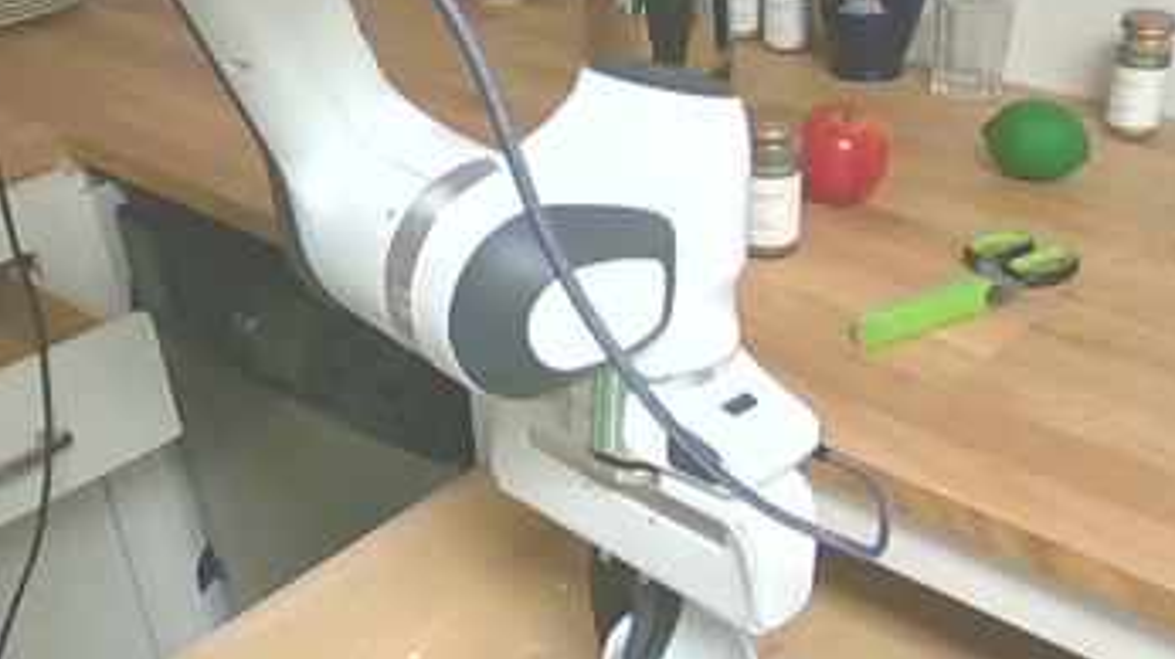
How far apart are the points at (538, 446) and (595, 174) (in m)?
0.206
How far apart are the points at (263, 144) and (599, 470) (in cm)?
23.1
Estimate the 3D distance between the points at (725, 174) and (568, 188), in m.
0.080
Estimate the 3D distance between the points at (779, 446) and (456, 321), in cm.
16.9
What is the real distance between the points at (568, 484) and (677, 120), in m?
0.222
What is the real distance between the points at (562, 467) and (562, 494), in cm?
1.6
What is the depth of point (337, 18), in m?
0.548
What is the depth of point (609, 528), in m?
0.684
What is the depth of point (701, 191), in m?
0.571
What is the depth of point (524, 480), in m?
0.722
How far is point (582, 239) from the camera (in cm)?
52.1
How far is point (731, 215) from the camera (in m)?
0.588
